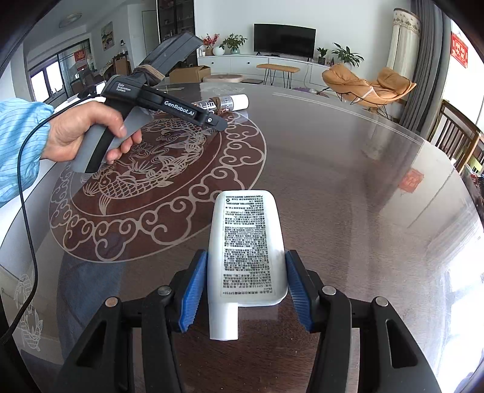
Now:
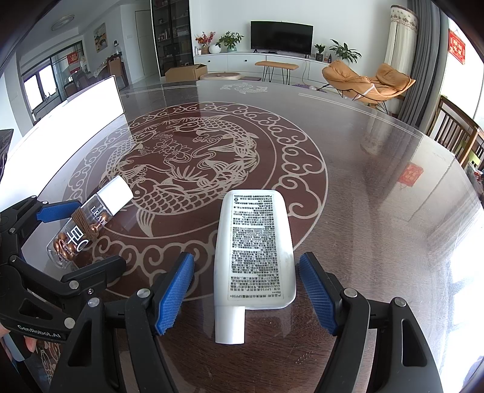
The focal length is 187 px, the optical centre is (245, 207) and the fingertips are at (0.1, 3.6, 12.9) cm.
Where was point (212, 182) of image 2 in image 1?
[157, 173]
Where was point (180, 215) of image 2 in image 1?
[127, 198]
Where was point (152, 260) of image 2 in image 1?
[101, 231]
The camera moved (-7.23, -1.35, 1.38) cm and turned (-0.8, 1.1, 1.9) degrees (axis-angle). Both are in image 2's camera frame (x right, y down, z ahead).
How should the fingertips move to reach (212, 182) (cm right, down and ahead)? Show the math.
Same point in image 1: (157, 173)
Lens distortion: too large to triangulate
Depth ≈ 17.5 cm
Right of the camera = (x - centre x) * depth / focal length = (212 - 245) * 17.5 / 187 = -3.1 cm
Down from the camera = (y - centre y) * depth / focal length = (182 - 207) * 17.5 / 187 = -2.3 cm
From the fingertips = (right, down, depth) - fingertips = (-3.1, -2.3, 17.5) - (0.1, 3.6, 12.9) = (-3.2, -5.9, 4.6) cm
Between the fingers? no
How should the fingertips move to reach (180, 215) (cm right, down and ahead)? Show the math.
Same point in image 1: (127, 198)
Lens distortion: too large to triangulate
Depth ≈ 15.2 cm
Right of the camera ≈ -5.5 cm
Down from the camera ≈ 0.6 cm
From the fingertips = (right, down, depth) - fingertips = (-5.5, 0.6, 15.2) - (0.1, 3.6, 12.9) = (-5.6, -3.0, 2.3) cm
Between the fingers? no
